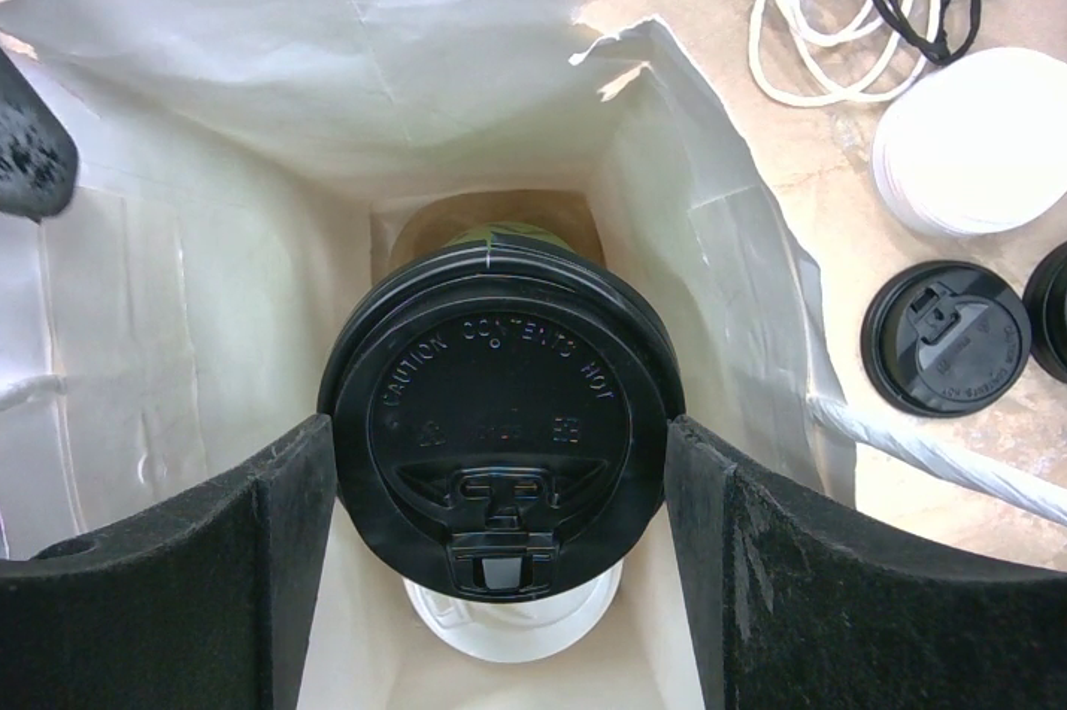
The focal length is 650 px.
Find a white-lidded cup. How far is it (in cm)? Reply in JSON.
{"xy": [520, 622], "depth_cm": 24.6}
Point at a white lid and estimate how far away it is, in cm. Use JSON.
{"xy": [987, 140], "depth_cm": 31.5}
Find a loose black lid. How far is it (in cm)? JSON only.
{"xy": [945, 337], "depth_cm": 35.4}
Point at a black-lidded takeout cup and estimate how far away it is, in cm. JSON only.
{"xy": [503, 390], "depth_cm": 14.4}
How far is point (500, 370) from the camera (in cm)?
14.2
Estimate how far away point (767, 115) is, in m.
0.360
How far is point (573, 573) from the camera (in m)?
0.156
